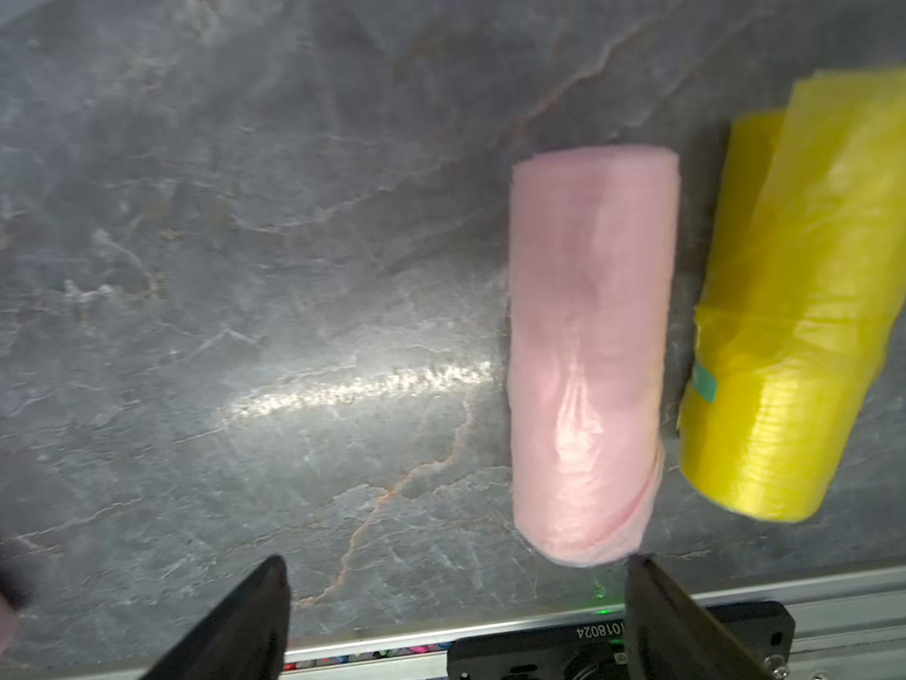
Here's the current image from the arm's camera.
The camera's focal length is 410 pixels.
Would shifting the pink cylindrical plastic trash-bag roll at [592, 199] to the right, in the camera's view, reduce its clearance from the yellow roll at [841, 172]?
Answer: yes
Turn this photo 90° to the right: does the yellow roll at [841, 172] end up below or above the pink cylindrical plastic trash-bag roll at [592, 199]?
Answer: below
